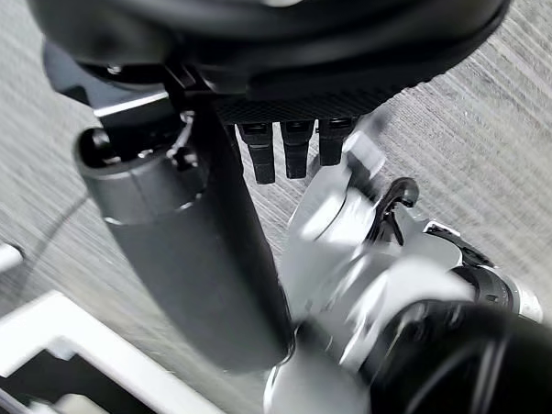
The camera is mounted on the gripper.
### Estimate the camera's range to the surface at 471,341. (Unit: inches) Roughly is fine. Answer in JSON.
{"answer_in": 3}

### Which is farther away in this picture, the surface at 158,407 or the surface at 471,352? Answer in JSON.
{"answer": "surface at 158,407"}

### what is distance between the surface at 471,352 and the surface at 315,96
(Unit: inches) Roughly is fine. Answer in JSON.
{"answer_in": 3}

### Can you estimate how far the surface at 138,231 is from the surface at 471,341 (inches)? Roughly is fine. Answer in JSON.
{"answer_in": 4}

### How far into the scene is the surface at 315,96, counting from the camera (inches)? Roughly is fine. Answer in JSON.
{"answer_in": 3}

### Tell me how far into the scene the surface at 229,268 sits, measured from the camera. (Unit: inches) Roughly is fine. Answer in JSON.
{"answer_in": 3}

